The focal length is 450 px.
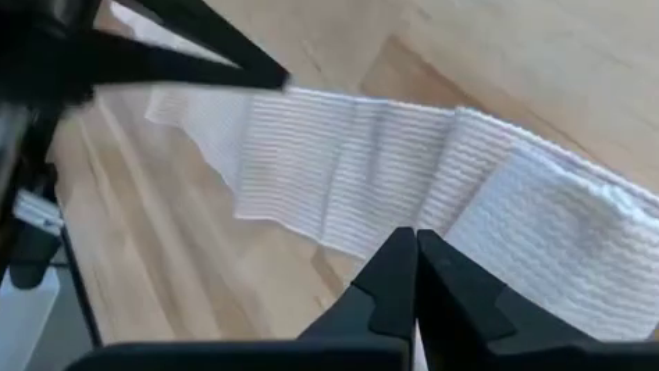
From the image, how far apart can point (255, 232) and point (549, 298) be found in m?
0.174

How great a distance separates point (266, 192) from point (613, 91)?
0.186 metres

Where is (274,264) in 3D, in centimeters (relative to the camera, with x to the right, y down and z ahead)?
(-3.0, 4.4, 25.8)

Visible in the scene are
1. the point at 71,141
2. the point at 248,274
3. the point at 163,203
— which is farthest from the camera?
the point at 71,141

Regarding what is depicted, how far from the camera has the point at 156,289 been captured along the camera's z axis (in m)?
0.350

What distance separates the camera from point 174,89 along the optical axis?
1.155ft

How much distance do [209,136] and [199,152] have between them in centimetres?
1.5

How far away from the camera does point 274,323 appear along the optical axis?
0.255m

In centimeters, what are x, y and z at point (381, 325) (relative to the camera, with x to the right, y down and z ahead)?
(0.7, 1.9, 6.2)

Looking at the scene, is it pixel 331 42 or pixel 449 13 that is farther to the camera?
pixel 331 42

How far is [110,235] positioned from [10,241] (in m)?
0.304

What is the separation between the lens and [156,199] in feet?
1.186

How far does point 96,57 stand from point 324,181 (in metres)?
0.121

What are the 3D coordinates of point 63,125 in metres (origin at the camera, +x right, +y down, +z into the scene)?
(-0.294, -0.067, 0.524)

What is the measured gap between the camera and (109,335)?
0.399 m

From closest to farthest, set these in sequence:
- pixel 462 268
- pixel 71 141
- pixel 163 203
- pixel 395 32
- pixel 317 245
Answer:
pixel 462 268
pixel 395 32
pixel 317 245
pixel 163 203
pixel 71 141

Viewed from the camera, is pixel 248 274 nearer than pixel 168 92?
Yes

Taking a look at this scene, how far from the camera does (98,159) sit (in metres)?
0.448

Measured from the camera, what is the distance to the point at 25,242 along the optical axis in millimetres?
637

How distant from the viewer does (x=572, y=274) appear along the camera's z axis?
0.139m

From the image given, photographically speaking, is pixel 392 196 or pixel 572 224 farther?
pixel 392 196

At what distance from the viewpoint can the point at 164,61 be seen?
15.5 cm

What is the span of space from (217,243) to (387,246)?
0.223 m
